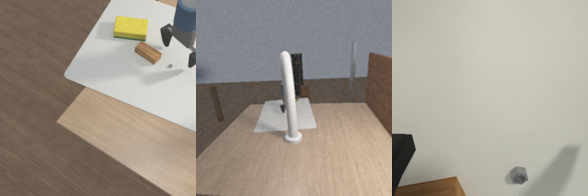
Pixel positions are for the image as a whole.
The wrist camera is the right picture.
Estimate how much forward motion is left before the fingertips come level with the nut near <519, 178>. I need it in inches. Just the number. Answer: 0.5
